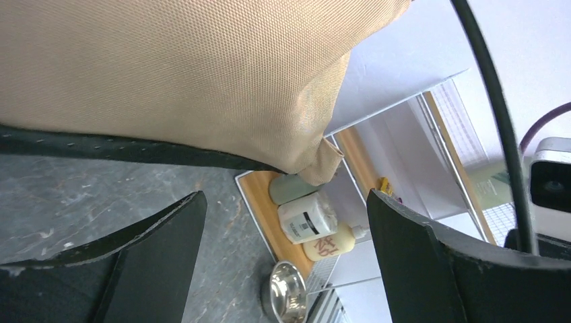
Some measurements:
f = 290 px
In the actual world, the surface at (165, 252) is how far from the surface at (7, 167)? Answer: Roughly 0.337 metres
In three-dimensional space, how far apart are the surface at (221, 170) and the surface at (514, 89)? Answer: Roughly 0.631 metres
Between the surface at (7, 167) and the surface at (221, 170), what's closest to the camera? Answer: The surface at (7, 167)
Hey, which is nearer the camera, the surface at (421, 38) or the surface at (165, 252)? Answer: The surface at (165, 252)
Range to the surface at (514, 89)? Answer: Roughly 0.594 metres
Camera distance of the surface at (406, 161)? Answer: Roughly 0.710 metres
